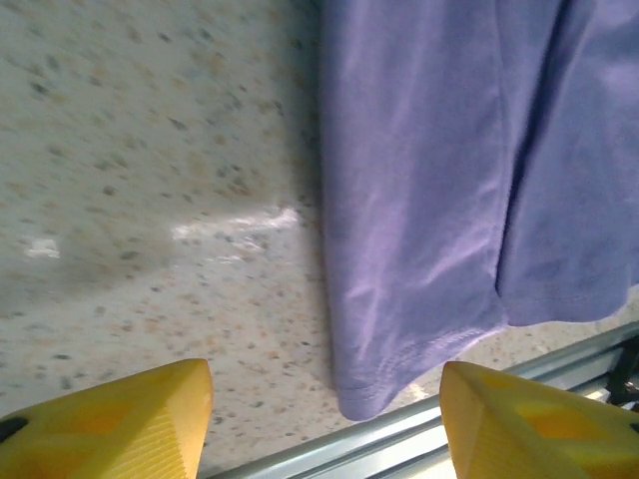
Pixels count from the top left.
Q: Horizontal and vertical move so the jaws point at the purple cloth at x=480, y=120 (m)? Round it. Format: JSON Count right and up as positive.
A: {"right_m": 0.06, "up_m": 0.05}
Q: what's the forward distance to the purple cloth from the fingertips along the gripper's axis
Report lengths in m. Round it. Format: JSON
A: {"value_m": 0.08}
